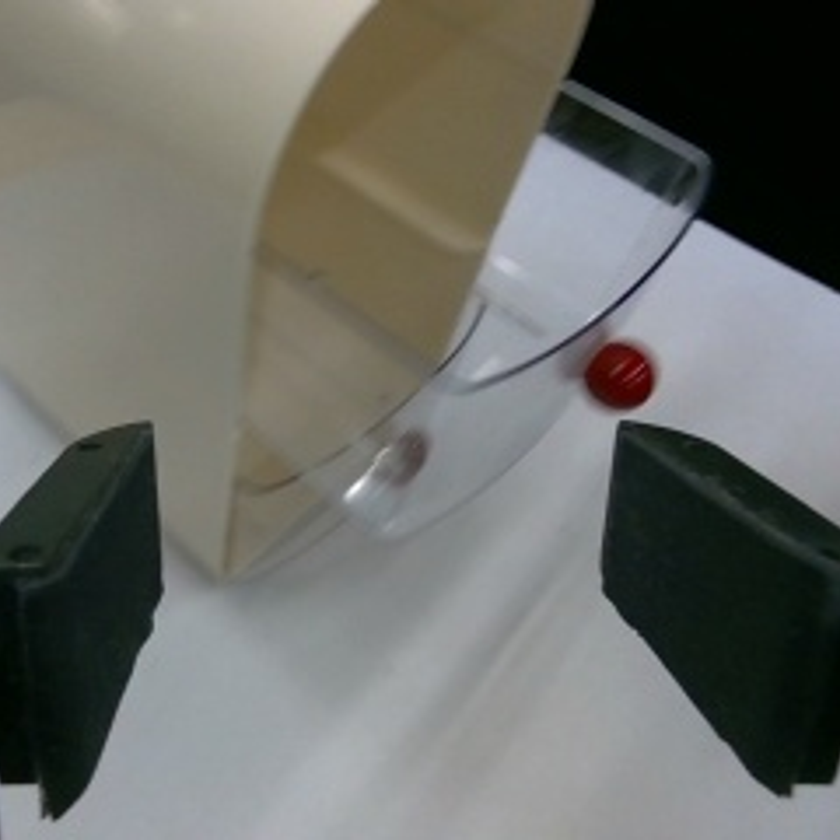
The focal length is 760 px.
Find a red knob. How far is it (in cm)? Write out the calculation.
Position in the image: (621, 372)
Edges: (586, 376), (656, 376)
Size in pixels = 656 - 586 = 70 px
Physical size ≈ 1.6 cm
Distance from the camera = focal length × physical size / size in pixels = 760 × 1.6 / 70 = 17.4 cm
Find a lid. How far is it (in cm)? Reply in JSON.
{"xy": [558, 316], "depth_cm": 24.3}
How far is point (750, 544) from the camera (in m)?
0.075
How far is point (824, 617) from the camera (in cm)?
6.8
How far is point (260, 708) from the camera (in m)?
0.262
